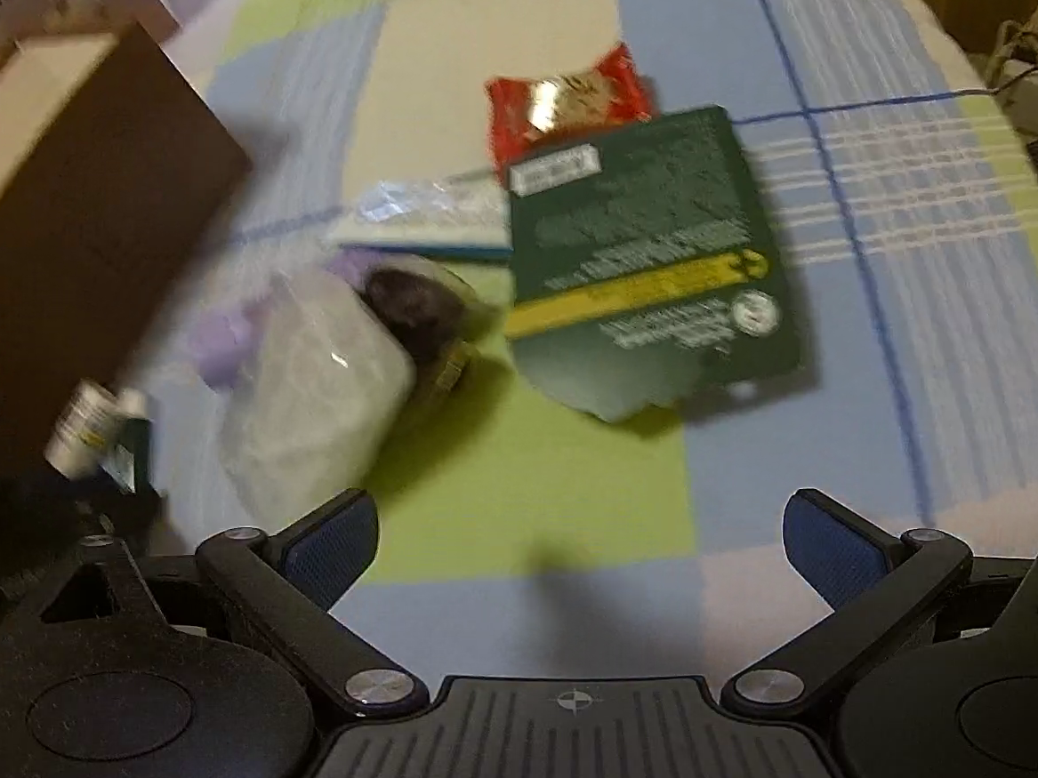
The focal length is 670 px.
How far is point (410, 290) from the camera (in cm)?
23.1
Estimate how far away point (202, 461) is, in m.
0.264
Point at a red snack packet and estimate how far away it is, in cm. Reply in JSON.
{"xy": [533, 112], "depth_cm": 27.4}
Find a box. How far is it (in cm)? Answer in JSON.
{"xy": [39, 248], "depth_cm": 23.7}
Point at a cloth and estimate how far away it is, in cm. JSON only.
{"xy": [548, 541], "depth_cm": 21.6}
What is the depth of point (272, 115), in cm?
36.0
